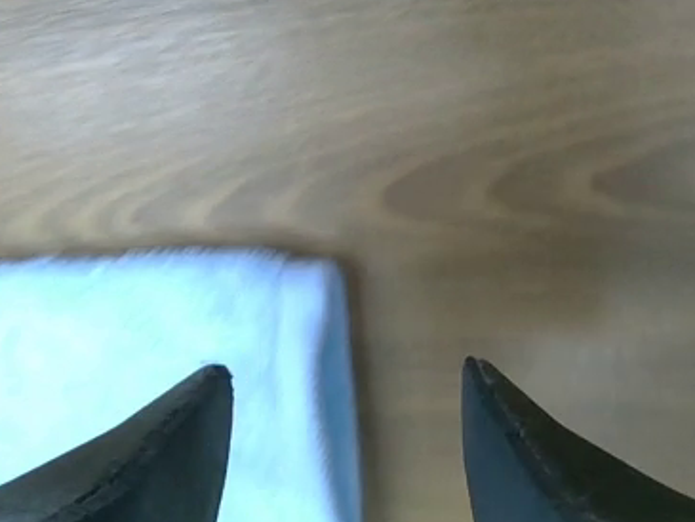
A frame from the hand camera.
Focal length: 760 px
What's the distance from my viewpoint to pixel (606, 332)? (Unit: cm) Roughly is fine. Around 18cm.
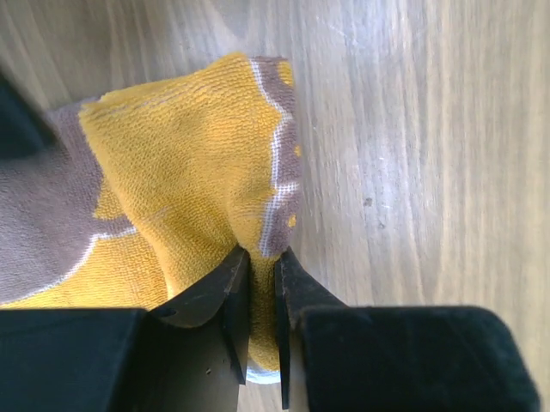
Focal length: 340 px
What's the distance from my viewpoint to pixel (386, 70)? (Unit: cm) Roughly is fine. Around 14cm.
